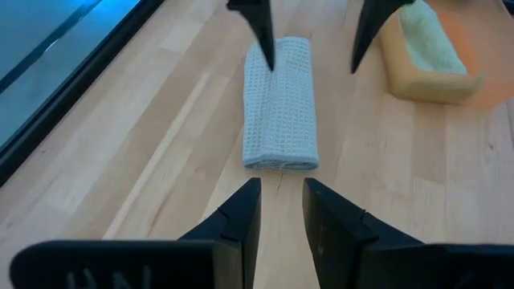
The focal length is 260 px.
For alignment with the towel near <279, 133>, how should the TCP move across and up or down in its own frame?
14 mm to the right and 42 mm down
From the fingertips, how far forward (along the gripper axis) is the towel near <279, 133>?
about 223 mm
